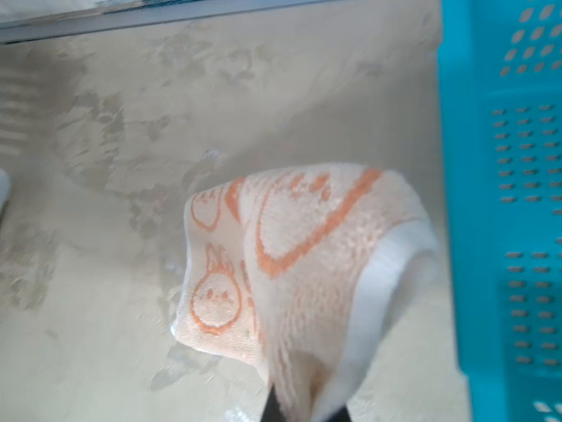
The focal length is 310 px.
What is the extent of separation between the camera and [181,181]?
0.309 meters

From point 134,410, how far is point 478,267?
0.292m

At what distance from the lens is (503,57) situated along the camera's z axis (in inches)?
8.01

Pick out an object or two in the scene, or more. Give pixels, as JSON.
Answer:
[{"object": "cloth", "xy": [297, 258]}]

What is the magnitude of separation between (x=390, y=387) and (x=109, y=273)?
10.50 inches

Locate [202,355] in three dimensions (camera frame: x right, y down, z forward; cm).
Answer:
(-6.4, 11.2, 27.0)

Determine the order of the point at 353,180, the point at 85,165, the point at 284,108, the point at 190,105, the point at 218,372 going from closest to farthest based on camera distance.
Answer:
the point at 353,180, the point at 218,372, the point at 284,108, the point at 190,105, the point at 85,165

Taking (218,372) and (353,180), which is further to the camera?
(218,372)

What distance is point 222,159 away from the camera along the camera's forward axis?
0.979ft

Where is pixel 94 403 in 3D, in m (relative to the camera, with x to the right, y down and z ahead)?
(-0.163, 0.159, 0.295)

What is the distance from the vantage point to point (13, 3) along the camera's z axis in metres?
0.428

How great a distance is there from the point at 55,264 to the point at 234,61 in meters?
0.265

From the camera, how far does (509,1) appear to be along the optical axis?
0.171m

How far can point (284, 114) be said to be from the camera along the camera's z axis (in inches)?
11.27

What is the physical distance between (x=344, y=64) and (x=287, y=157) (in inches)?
3.67

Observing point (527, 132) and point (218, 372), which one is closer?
point (527, 132)

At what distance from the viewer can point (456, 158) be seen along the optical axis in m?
0.140

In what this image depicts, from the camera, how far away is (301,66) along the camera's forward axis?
28.9 cm
